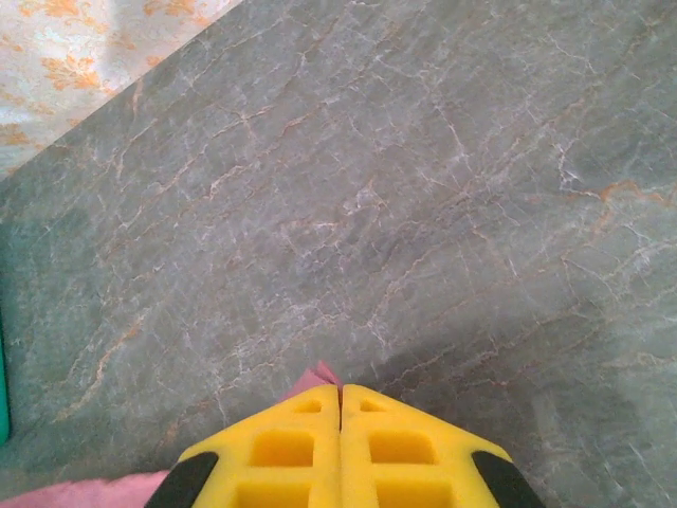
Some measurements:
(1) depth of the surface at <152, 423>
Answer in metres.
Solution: 0.355 m or so.
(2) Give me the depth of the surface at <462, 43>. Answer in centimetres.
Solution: Maybe 25.7 cm.
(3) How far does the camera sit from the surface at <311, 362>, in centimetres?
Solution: 28.5 cm from the camera.
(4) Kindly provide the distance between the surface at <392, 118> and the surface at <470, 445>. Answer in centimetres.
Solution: 24.0 cm
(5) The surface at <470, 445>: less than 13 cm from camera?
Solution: yes
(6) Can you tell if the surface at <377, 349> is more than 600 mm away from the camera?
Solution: no
